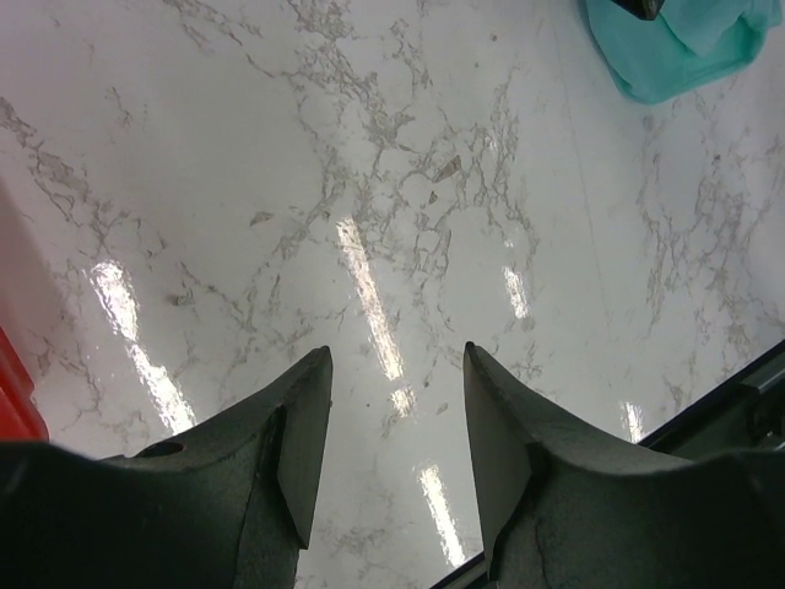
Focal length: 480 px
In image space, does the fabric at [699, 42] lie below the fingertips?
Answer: No.
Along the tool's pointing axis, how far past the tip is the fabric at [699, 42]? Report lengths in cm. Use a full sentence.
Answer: Along the gripper's pointing direction, the fabric lies ahead of the fingertips by 28.5 centimeters.
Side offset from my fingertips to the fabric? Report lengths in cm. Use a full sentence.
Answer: The TCP must translate sideways to align with the fabric, by 22.2 centimeters right.
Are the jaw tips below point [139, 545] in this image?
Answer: No.
